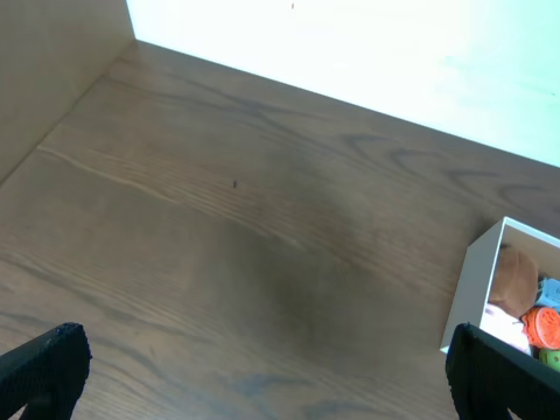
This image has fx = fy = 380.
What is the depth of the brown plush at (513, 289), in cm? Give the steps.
Real size ≈ 8.6 cm
Endpoints: (508, 313), (523, 252)
Size in the image = √((523 - 508)² + (313 - 252)²) = 63 px
Depth = focal length · real size / size in the image = 380 · 8.6 / 63 = 51.9 cm
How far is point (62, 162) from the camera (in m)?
0.663
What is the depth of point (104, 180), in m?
0.648
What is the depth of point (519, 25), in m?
0.542
